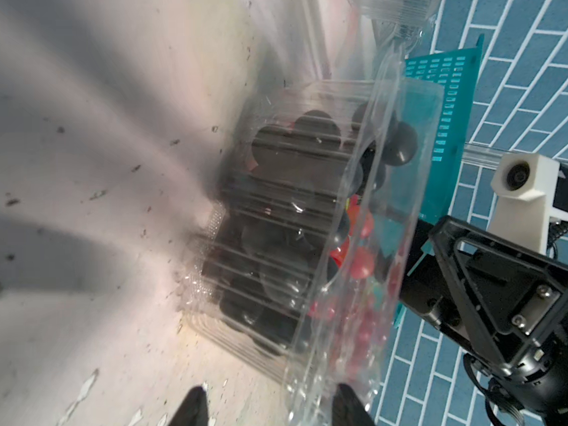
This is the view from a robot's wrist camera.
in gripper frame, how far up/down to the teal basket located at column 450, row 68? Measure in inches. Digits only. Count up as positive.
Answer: 1.4
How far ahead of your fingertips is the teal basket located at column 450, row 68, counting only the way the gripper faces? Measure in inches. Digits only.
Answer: 13.7
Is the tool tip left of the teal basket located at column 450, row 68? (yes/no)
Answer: Yes.
